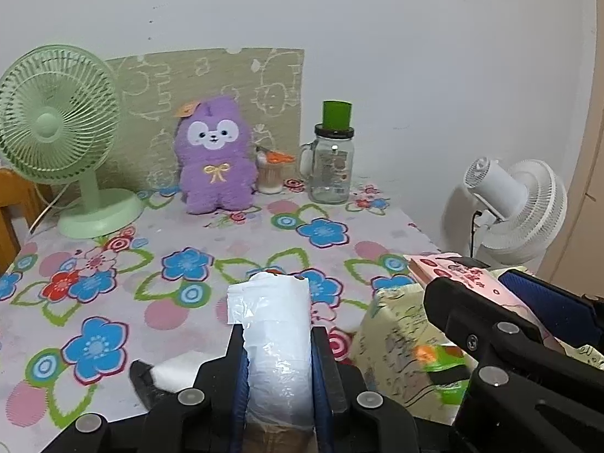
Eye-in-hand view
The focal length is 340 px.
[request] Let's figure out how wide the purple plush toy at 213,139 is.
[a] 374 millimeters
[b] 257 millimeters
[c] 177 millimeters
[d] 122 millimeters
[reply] d
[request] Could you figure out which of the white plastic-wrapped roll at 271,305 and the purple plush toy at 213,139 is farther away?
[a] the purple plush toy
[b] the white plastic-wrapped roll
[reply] a
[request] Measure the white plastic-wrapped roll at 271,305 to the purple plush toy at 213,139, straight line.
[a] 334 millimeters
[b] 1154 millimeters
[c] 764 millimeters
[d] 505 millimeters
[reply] d
